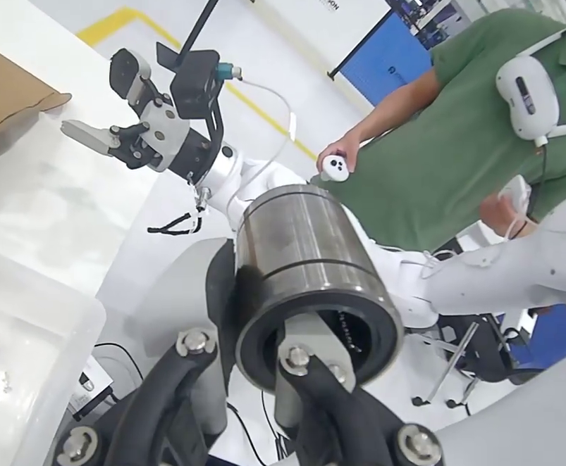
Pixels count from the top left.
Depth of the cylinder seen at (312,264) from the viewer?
4.4 inches
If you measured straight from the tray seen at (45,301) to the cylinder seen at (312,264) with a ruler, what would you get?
14.1 inches
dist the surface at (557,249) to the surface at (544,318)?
113.7 inches
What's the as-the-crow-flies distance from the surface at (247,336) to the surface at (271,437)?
39.0 inches
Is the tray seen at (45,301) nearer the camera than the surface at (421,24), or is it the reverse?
The tray seen at (45,301)
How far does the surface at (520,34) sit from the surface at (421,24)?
199.5 inches
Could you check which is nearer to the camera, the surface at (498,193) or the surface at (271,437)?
The surface at (498,193)
